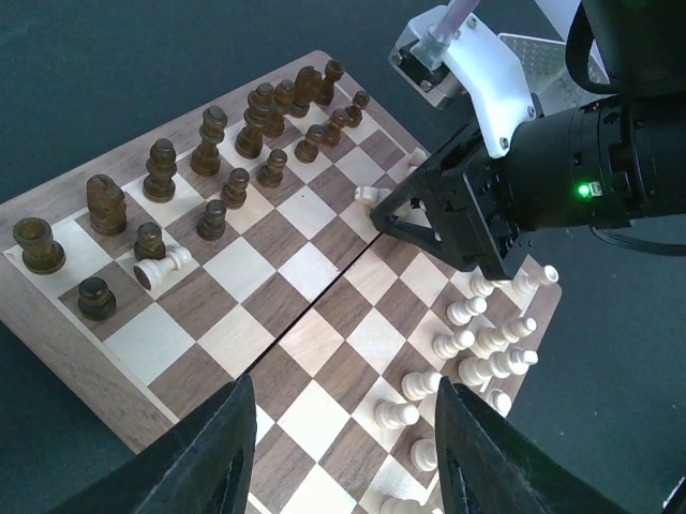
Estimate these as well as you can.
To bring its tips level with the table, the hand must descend 16 cm.
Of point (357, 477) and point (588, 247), point (588, 247) is lower.
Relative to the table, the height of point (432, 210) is 9 cm.
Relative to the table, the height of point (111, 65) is 0 cm.
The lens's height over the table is 25 cm.
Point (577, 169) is 16 cm above the table.
